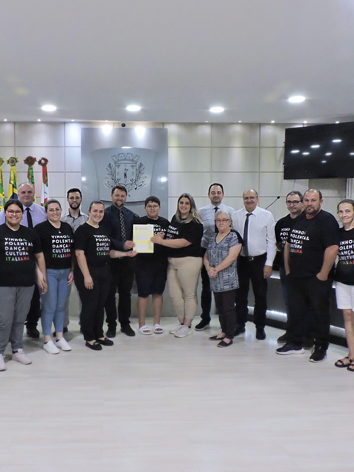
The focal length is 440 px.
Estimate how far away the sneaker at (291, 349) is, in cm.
451.5
